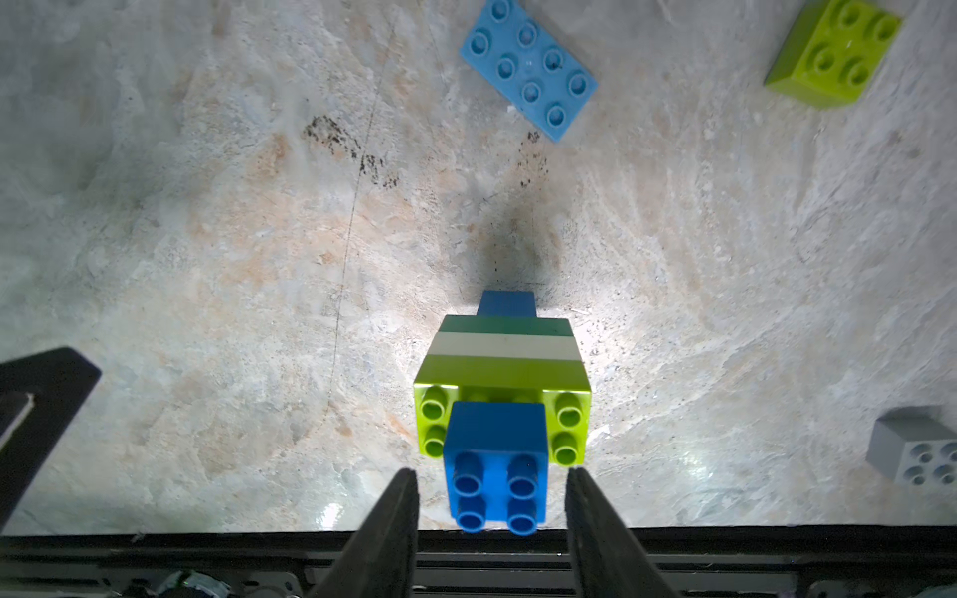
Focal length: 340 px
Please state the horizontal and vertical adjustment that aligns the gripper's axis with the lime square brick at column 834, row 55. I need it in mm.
149 millimetres right and 110 millimetres up
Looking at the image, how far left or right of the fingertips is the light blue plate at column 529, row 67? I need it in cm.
1.8 centimetres right
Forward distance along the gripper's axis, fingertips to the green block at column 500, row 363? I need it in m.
~0.044 metres
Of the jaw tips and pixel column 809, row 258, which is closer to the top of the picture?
pixel column 809, row 258
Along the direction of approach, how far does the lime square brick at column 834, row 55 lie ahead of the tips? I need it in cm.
~11.2 centimetres
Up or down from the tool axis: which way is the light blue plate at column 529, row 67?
up
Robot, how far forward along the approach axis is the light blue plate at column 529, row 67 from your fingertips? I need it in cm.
~13.0 centimetres
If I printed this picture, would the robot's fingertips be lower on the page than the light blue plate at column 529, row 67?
yes
